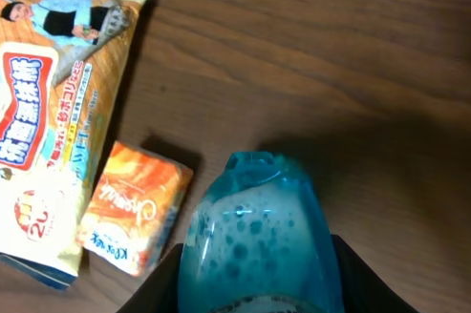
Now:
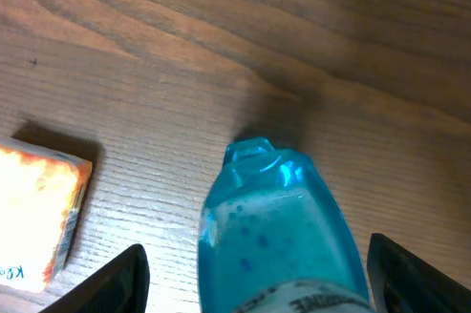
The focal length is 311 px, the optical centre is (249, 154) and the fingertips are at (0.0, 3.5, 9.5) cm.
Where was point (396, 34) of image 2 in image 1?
out of view
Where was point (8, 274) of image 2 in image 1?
[116, 253]
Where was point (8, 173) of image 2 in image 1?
[129, 168]
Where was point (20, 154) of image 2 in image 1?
[141, 154]
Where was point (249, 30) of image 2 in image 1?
[341, 56]
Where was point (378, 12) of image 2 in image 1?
out of view
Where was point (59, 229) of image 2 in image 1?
[158, 221]
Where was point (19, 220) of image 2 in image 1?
[131, 208]
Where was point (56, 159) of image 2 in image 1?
[165, 161]
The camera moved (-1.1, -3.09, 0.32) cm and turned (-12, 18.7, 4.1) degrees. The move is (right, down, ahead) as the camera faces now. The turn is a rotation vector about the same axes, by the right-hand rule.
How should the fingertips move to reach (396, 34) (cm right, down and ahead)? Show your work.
In image 1: out of view, so can't triangulate
Depth by eye ~ 19.4 cm
Right of the camera = (x - centre x) * depth / focal length = (396 - 249) * 19.4 / 311 = 9.2 cm
Down from the camera = (y - centre y) * depth / focal length = (34 - 154) * 19.4 / 311 = -7.5 cm
Offset = (right, down, depth) - fingertips = (9.2, -7.5, 19.4) - (0.0, 3.5, 9.5) = (9.2, -11.0, 9.9) cm
Between the fingers? no
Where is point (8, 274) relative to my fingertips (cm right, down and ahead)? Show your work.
In image 1: (116, 253)
Lens distortion: small
Corrected for the turn = (116, 253) rotated by (12, -18.7, -4.1) degrees = (-10, 213)
Parallax in y = 213 - 274 = -61 px
Pixels from centre = 213 - 154 = 59 px
Depth = (focal length * move down - pixels from centre * move ahead) / parallax = (311 * (-3.09) - 59 * 0.32) / (-61) = (-960.99 - 18.88) / (-61) = -979.87 / (-61) = 16.1 cm
Right of the camera ~ -12.7 cm
Down from the camera ~ 6.3 cm
Offset = (right, down, depth) - fingertips = (-12.7, 6.3, 16.1) - (0.0, 3.5, 9.5) = (-12.7, 2.8, 6.6) cm
Between the fingers? no
